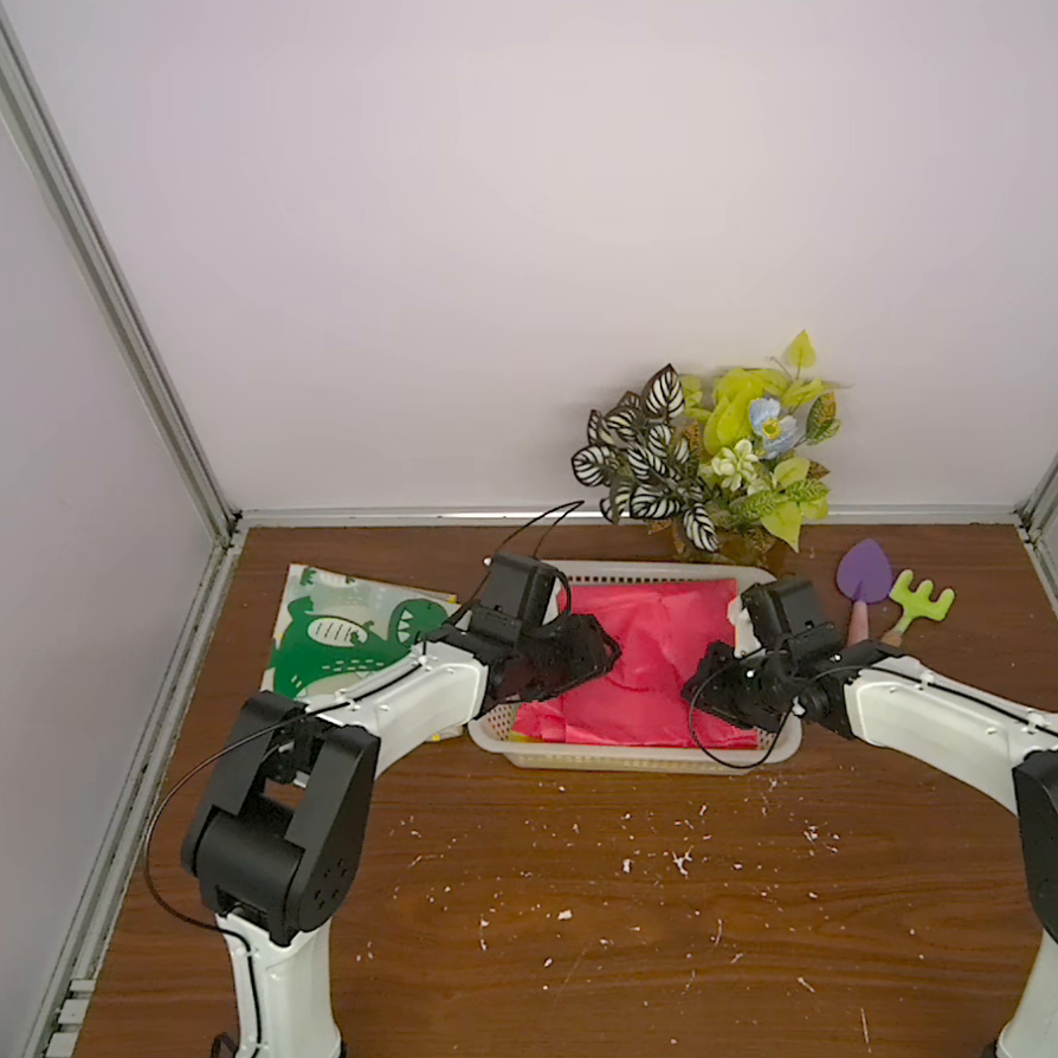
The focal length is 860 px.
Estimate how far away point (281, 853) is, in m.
0.516
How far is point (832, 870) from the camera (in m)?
0.906
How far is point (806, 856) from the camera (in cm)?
91.6
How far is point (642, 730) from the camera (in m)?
0.909
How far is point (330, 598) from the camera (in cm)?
106.2
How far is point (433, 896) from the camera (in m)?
0.890
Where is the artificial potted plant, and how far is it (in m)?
(728, 462), 0.960 m
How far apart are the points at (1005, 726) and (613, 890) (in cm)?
46.8
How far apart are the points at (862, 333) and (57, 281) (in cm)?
91.2
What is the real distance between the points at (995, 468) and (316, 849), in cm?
106.2
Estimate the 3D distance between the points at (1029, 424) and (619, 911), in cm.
81.5
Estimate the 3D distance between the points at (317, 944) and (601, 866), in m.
0.379
